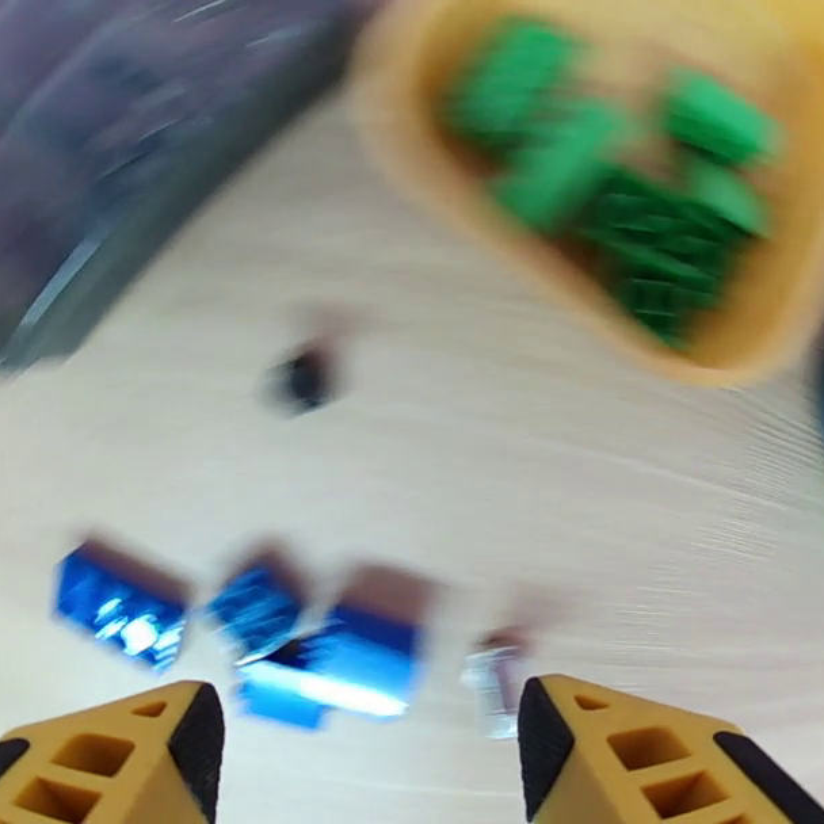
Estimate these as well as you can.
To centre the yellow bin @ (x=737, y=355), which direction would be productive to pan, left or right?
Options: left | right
right
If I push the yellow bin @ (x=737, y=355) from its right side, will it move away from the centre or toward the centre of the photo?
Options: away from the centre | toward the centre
toward the centre
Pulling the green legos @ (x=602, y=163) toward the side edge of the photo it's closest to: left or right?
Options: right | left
right
